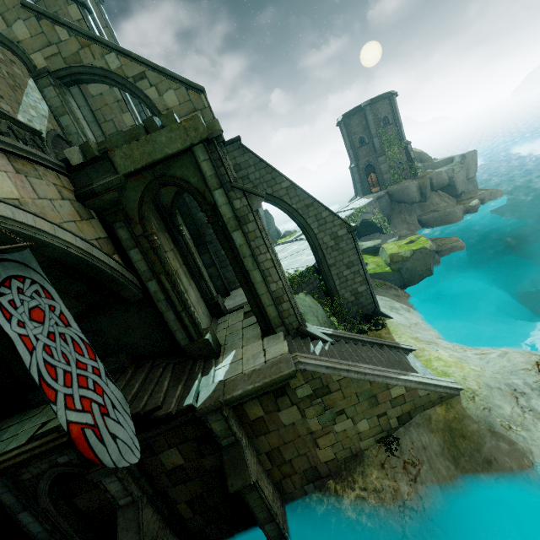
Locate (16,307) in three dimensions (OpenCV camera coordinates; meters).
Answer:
(-4.47, 0.66, 4.76)

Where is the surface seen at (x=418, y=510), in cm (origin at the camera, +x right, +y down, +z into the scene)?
(436, 703, 791)

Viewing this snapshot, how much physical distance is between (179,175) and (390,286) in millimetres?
15577

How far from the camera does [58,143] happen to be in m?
17.1

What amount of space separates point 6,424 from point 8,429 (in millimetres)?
525

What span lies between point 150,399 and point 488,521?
10084mm

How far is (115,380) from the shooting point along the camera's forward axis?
9211mm

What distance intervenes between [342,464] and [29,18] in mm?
20339

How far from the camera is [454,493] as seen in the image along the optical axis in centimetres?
799

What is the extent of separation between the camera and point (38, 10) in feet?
34.2

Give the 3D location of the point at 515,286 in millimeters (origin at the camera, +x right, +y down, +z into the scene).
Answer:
(19400, 1298, 21297)

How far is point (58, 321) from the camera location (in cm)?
557

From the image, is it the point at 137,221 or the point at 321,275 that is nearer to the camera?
the point at 137,221

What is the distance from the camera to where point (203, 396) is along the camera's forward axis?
7906mm

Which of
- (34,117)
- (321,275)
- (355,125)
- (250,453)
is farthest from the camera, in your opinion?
(355,125)

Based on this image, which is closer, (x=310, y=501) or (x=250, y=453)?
(x=250, y=453)

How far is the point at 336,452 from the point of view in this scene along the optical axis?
29.9 feet

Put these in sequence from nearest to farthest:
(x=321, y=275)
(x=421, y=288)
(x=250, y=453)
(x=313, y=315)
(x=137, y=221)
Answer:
(x=250, y=453), (x=137, y=221), (x=313, y=315), (x=321, y=275), (x=421, y=288)

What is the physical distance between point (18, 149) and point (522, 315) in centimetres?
2427

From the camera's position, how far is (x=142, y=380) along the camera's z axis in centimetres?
900

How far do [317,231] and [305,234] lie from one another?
1.97 ft

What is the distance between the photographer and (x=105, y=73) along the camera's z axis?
11.2 metres

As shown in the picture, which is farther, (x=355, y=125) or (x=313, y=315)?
(x=355, y=125)
